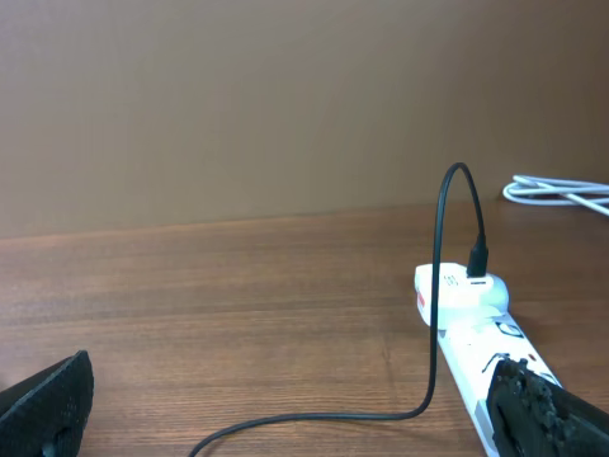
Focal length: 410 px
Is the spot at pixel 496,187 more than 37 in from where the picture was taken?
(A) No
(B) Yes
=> A
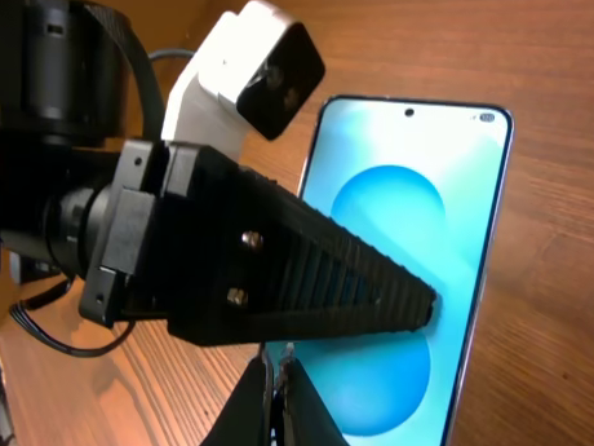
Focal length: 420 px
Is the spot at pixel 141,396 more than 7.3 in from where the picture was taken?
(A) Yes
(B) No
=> A
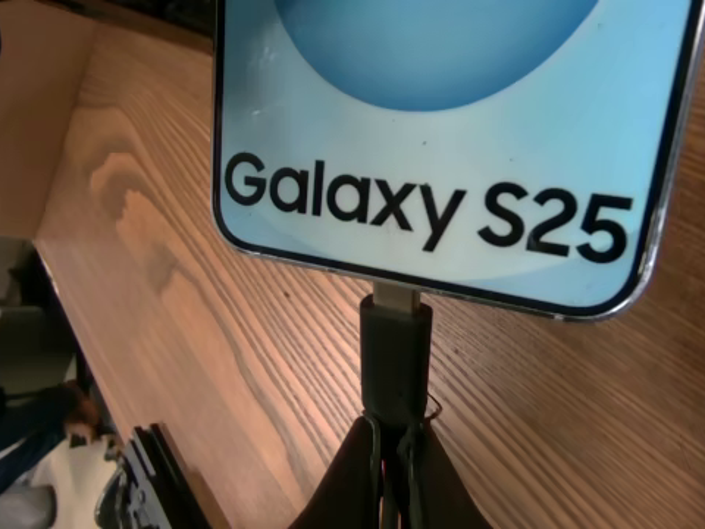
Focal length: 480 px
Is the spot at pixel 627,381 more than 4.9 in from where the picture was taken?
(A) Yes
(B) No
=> A
